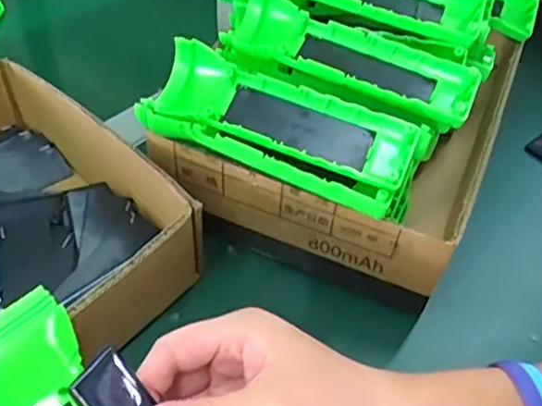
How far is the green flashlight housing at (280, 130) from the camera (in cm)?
37.4
